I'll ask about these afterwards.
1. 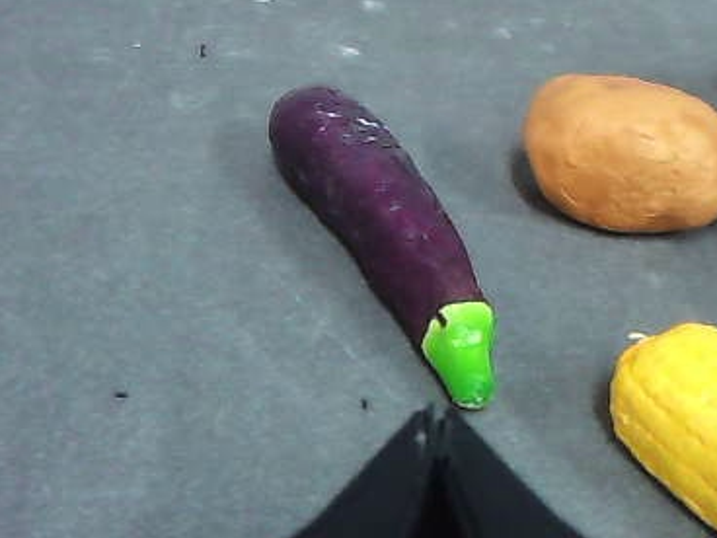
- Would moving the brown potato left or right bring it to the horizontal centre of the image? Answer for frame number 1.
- left
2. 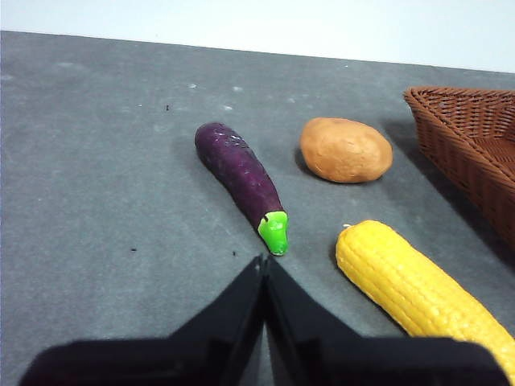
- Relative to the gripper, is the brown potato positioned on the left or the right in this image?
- right
